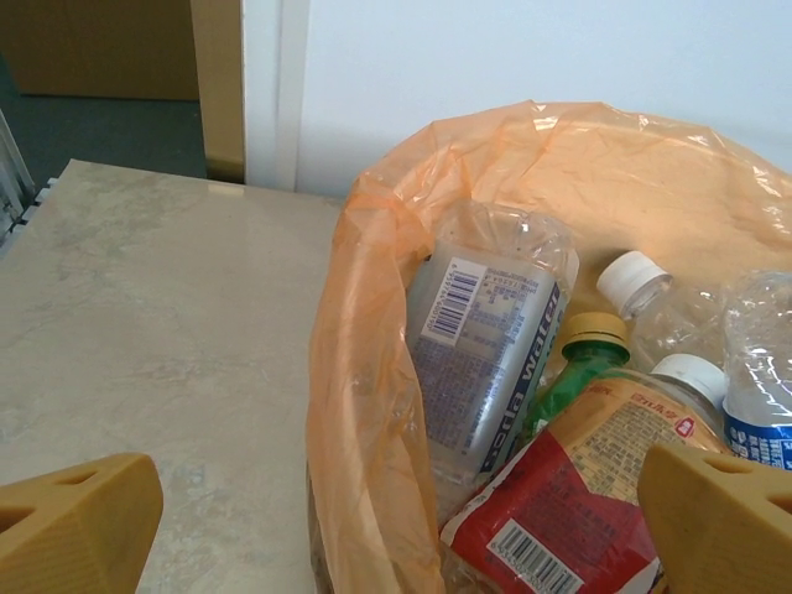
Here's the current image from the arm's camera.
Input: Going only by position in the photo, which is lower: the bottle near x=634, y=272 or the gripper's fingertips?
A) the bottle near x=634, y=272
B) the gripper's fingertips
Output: B)
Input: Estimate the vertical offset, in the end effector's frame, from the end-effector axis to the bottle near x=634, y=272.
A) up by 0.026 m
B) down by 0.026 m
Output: B)
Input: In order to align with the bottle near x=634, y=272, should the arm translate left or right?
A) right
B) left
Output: A)
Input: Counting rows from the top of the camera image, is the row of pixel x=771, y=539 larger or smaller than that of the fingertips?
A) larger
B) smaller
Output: A)
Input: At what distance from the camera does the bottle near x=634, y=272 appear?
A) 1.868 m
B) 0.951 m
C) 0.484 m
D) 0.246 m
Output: D)
